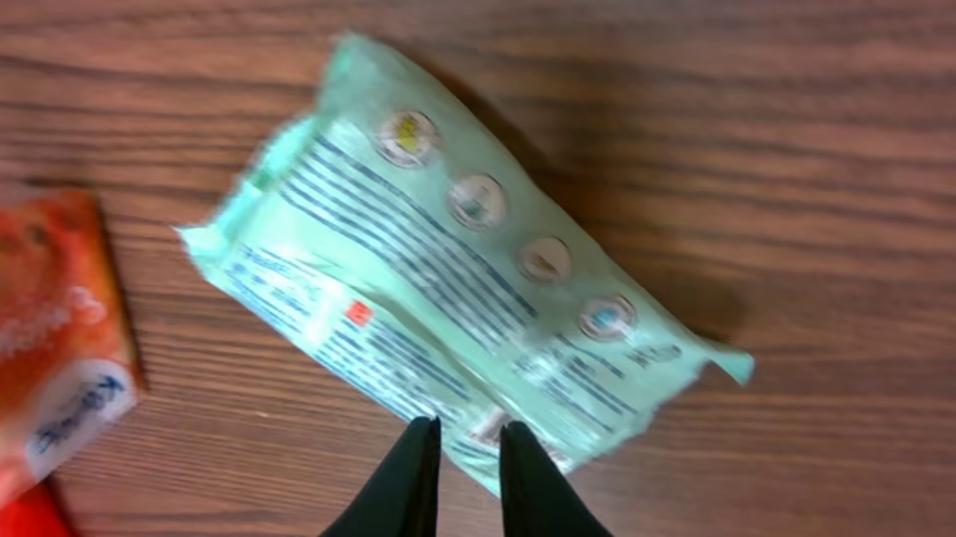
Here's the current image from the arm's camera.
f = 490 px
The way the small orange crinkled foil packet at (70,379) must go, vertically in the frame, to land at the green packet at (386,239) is up.
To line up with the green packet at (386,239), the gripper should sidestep left.
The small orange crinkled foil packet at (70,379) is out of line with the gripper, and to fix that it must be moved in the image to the right.
